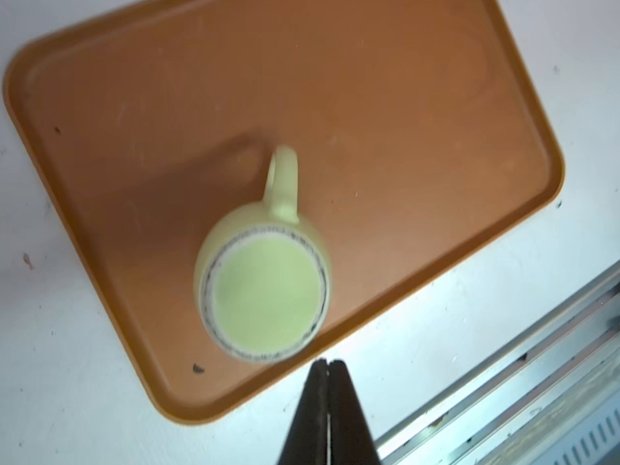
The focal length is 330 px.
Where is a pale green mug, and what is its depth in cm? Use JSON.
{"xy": [261, 268], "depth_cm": 14.7}
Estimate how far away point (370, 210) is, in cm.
26.7
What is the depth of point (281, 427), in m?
0.246
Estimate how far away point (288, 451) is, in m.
0.063
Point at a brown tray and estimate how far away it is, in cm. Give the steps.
Position in the image: (342, 50)
Endpoints: (78, 252), (511, 39)
Size in pixels = √((511 − 78)² + (252 − 39)²) = 483 px
Physical size ≈ 38.5 cm
Distance = focal length × physical size / size in pixels = 330 × 38.5 / 483 = 26.3 cm
